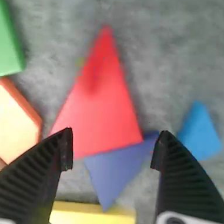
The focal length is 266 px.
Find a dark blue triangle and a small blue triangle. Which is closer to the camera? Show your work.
Dark blue triangle: pixel (116, 167), depth ≈ 16.8 cm
Small blue triangle: pixel (199, 130), depth ≈ 14.6 cm
Depths: 14.6 < 16.8
Answer: small blue triangle
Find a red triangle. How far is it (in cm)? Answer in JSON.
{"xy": [98, 100], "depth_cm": 14.8}
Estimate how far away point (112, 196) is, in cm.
18.3
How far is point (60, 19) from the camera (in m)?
0.130
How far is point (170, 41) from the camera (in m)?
0.132
